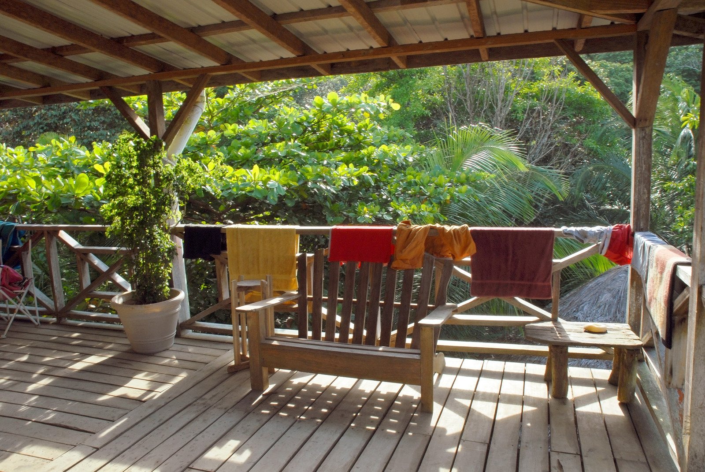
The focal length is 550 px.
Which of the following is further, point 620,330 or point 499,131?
point 499,131

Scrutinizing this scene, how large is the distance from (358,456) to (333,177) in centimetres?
401

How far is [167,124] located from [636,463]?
27.5ft

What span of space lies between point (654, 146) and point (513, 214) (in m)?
4.08

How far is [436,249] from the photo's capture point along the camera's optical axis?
11.3 ft

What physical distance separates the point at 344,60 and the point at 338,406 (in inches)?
94.0

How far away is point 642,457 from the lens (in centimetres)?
257

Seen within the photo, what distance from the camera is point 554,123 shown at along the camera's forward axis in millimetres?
12398

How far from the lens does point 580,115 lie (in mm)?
12508

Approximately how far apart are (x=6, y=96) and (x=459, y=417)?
16.1 ft

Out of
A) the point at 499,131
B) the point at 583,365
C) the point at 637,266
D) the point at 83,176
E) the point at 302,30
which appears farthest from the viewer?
the point at 499,131

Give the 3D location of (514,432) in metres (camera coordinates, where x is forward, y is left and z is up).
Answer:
(2.84, -0.84, -1.02)

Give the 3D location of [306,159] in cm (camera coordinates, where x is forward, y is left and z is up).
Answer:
(659, 55, 92)

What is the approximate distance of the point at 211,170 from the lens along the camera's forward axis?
5191 millimetres

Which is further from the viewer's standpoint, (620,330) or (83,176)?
(83,176)

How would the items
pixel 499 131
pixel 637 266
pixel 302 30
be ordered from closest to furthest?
pixel 637 266, pixel 302 30, pixel 499 131

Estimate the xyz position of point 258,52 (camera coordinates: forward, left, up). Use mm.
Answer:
(4090, 702, 1372)

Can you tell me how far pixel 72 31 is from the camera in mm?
3504

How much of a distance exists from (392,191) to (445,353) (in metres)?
3.63

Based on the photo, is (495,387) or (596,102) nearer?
(495,387)

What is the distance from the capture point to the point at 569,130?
40.8 feet

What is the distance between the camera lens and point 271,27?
3410 mm

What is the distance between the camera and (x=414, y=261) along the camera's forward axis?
3381 millimetres
